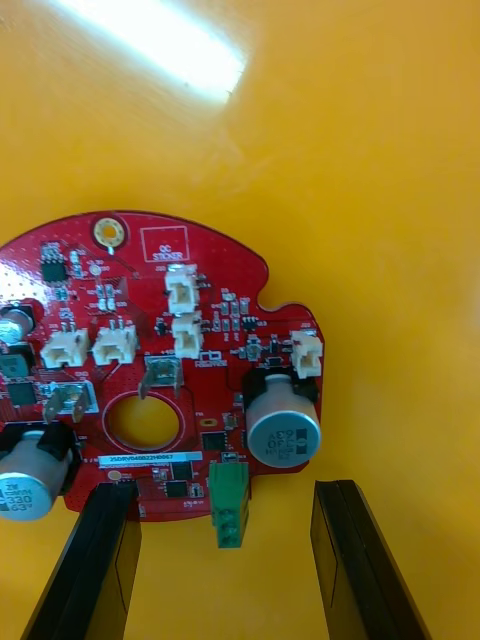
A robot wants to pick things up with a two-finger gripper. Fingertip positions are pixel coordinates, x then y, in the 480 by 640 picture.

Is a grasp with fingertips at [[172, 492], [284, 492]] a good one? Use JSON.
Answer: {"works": true}

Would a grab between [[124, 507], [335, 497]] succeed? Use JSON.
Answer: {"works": true}

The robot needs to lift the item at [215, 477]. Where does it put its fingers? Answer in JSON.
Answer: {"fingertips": [[167, 494], [289, 491]]}

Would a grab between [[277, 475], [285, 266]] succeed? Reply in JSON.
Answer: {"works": true}

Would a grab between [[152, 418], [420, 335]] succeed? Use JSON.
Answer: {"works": true}

